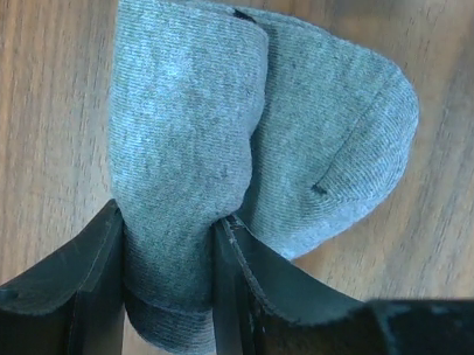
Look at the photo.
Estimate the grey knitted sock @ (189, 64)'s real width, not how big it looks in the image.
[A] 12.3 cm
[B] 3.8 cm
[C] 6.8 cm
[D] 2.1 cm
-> B
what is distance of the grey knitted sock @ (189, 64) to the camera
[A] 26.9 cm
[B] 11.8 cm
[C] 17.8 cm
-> B
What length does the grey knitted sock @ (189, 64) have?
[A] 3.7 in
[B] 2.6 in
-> A
